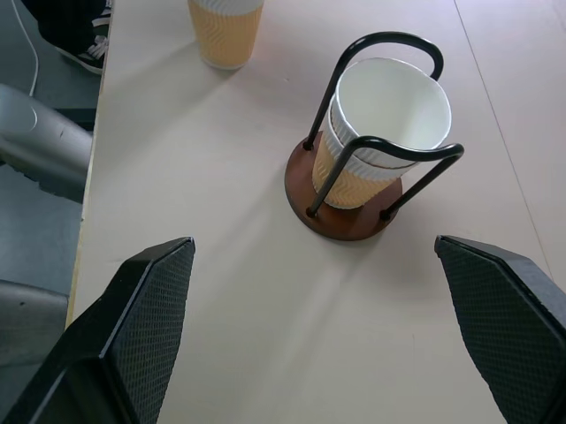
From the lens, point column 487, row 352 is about 7.8cm away.
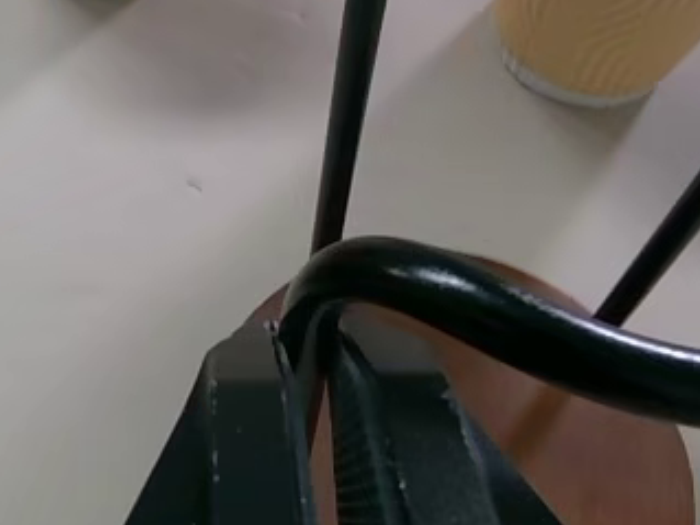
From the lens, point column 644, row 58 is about 24.3cm away.
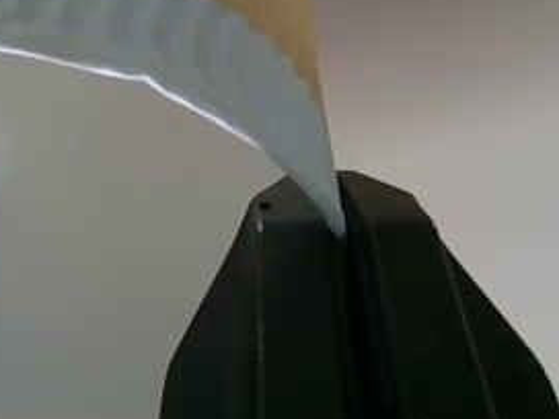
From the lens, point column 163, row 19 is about 7.8cm away.
